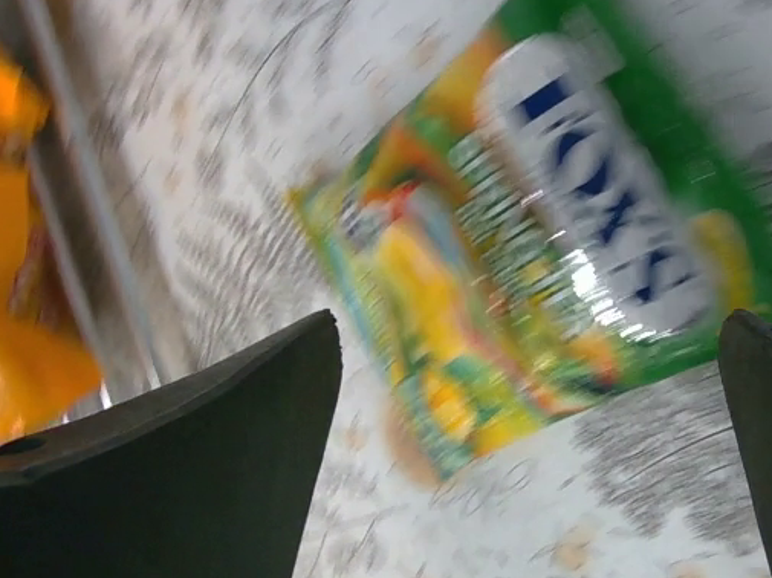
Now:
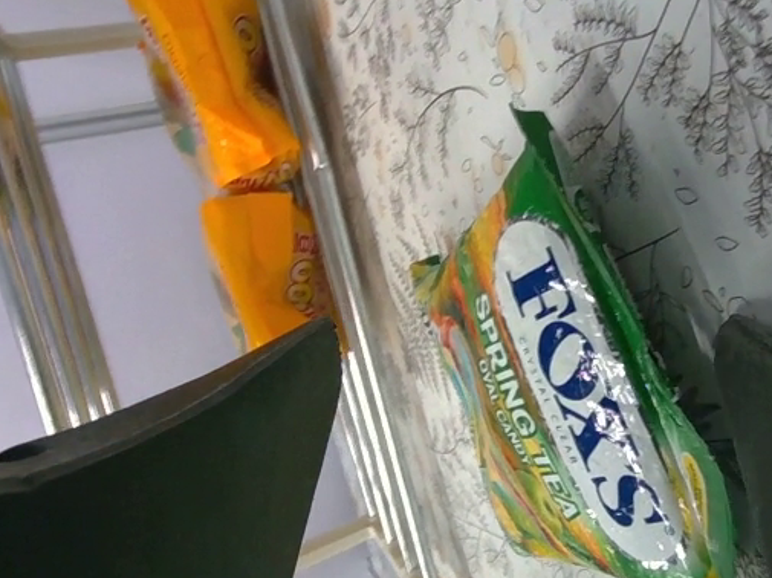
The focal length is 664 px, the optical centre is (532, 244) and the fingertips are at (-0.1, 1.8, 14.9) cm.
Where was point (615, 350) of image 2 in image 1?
[637, 135]
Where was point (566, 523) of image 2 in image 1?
[566, 347]
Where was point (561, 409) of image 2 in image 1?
[584, 208]
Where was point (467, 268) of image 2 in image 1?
[433, 125]
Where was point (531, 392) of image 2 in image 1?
[545, 205]
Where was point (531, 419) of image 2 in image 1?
[538, 239]
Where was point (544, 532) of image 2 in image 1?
[524, 390]
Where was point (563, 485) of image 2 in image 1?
[567, 301]
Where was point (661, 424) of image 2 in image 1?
[684, 189]
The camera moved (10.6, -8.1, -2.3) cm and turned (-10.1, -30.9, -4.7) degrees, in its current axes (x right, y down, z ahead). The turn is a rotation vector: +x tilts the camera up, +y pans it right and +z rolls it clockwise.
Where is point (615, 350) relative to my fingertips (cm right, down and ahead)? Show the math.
In image 1: (637, 135)
Lens distortion: small
Corrected for the turn = (637, 135) rotated by (10.1, 30.9, 4.7) degrees = (1128, -16)
Parallax in x = 1128 - 615 = 513 px
Pixels from centre = 1128 - 532 = 596 px
Depth = (focal length * move right - pixels from centre * move ahead) / parallax = (664 * 10.6 - 596 * (-2.3)) / 513 = (7038.4 - (-1370.8)) / 513 = 8409.2 / 513 = 16.4 cm
Right of the camera = (x - centre x) * depth / focal length = (615 - 532) * 16.4 / 664 = 2.0 cm
Down from the camera = (y - centre y) * depth / focal length = (350 - 244) * 16.4 / 664 = 2.6 cm
Offset = (right, down, depth) - fingertips = (2.0, 2.6, 16.4) - (-0.1, 1.8, 14.9) = (2.1, 0.8, 1.5) cm
Between the fingers? maybe
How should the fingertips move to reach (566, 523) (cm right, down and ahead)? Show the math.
In image 1: (566, 347)
Lens distortion: small
Corrected for the turn = (566, 347) rotated by (10.1, 30.9, 4.7) degrees = (968, 254)
Parallax in x = 968 - 566 = 402 px
Pixels from centre = 968 - 532 = 436 px
Depth = (focal length * move right - pixels from centre * move ahead) / parallax = (664 * 10.6 - 436 * (-2.3)) / 402 = (7038.4 - (-1002.8)) / 402 = 8041.2 / 402 = 20.0 cm
Right of the camera = (x - centre x) * depth / focal length = (566 - 532) * 20.0 / 664 = 1.0 cm
Down from the camera = (y - centre y) * depth / focal length = (523 - 244) * 20.0 / 664 = 8.4 cm
Offset = (right, down, depth) - fingertips = (1.0, 8.4, 20.0) - (-0.1, 1.8, 14.9) = (1.1, 6.6, 5.1) cm
Between the fingers? no
